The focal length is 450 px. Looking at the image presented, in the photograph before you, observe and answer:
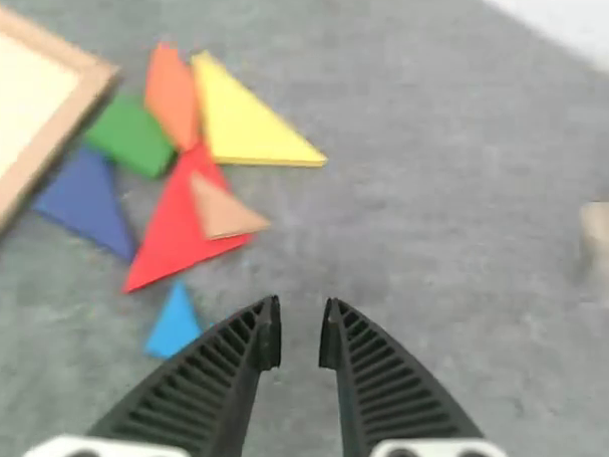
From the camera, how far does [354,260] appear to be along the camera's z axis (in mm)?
264

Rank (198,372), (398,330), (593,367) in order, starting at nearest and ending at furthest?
1. (198,372)
2. (398,330)
3. (593,367)

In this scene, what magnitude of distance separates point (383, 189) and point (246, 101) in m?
0.100

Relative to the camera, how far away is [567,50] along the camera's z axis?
0.432 meters

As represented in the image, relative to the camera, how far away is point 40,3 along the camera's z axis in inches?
9.34

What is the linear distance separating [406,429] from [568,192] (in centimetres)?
34.3

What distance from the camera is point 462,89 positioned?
0.351 meters

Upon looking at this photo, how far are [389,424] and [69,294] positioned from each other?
0.542ft

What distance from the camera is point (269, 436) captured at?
214 millimetres

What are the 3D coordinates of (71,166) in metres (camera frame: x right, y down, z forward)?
(-0.108, -0.029, 0.212)

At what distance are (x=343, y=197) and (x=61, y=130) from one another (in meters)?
0.153

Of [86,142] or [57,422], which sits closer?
[57,422]

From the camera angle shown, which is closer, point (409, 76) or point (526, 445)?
point (526, 445)

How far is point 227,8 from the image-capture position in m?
0.286

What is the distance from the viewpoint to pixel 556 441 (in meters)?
0.284

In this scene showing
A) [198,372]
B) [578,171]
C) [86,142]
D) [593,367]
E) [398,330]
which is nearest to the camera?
[198,372]

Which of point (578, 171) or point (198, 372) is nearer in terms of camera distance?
point (198, 372)

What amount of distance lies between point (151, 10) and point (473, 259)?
0.821 ft

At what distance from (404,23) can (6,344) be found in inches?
12.93

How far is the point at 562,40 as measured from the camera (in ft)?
1.473

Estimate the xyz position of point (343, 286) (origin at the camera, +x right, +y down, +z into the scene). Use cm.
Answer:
(2.2, 3.2, 25.5)

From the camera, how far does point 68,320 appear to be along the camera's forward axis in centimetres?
19.6

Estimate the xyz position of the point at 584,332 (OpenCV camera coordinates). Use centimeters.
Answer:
(19.5, 7.3, 32.1)
